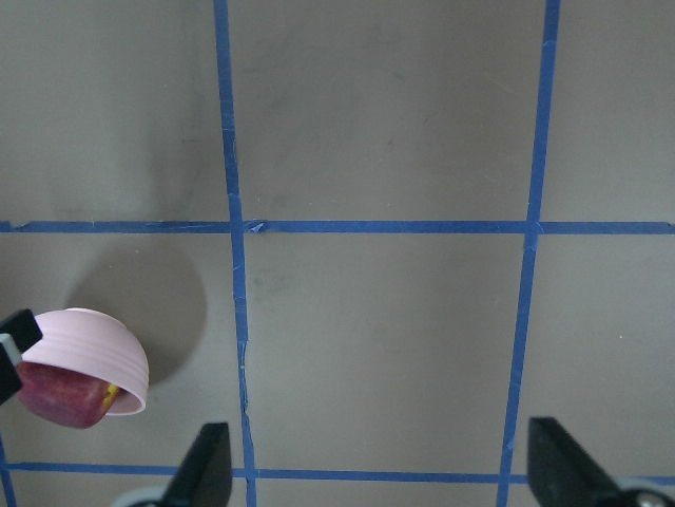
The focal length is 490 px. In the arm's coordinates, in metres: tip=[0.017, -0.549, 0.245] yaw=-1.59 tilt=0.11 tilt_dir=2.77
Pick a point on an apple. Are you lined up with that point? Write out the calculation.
Apple: at (69, 398)
Going straight down, the gripper lands at: (367, 263)
Offset right in the image ≈ -0.224 m
Offset up in the image ≈ -0.084 m
Image right, in the arm's axes = (cos(yaw), sin(yaw)) = (cos(-1.59), sin(-1.59)) = (-0.019, -1.000)
Image up, in the arm's axes = (-sin(yaw), cos(yaw)) = (1.000, -0.019)
Move = offset right × image right + offset up × image up = -0.224 × (-0.019, -1.000) + (-0.084) × (1.000, -0.019) = (-0.080, 0.226) m
New position = tip + move = (0.017, -0.549) + (-0.080, 0.226) = (-0.063, -0.323) m
Length of the move = √((-0.080)² + 0.226²) = 0.240 m
Lined up (within 0.02 m)? 0.240 ≥ 0.02, so no
